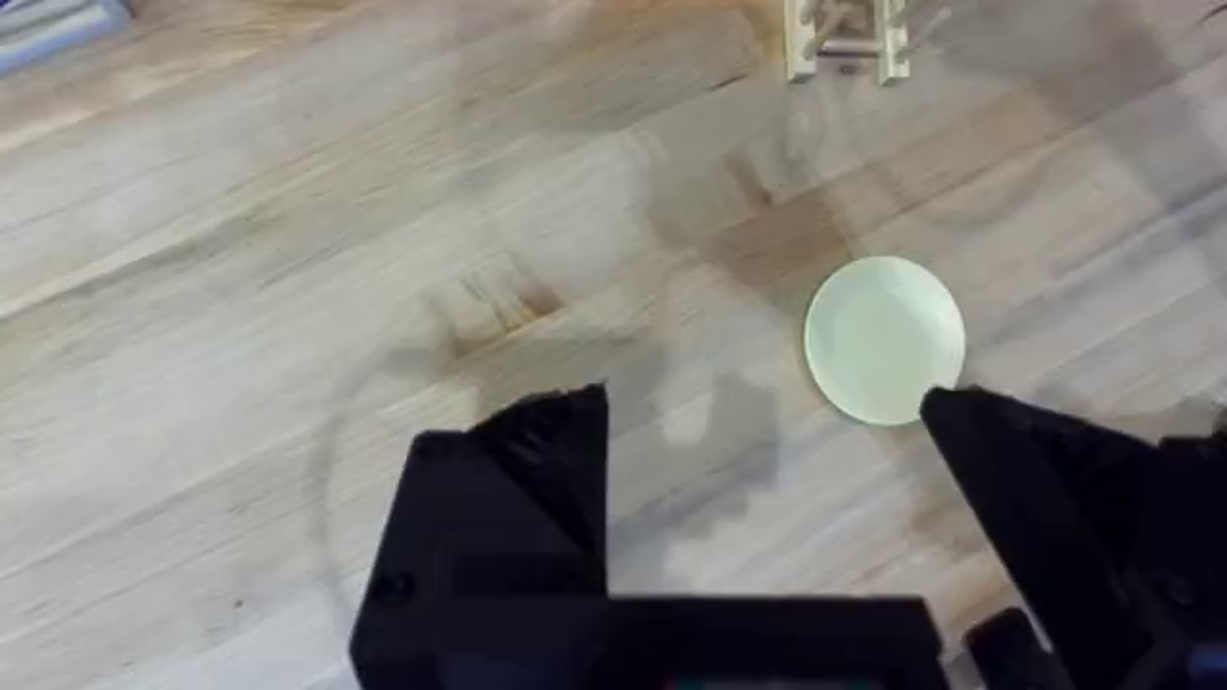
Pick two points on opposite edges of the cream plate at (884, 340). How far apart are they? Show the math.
Physical size ≈ 11.5 cm
Opposite edges: (825, 397), (940, 282)
Size in the image = √((940 − 825)² + (397 − 282)²) = 163 px
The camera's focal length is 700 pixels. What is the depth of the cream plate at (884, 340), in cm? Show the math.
Depth = focal length × physical size ÷ size in the image = 700 × 11.5 ÷ 163 = 49.4 cm
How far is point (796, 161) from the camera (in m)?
0.483
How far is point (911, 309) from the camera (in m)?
0.480
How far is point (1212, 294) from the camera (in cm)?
51.8
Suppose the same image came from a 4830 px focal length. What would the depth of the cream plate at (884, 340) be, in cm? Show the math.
Depth = focal length × physical size ÷ size in the image = 4830 × 11.5 ÷ 163 = 340.8 cm
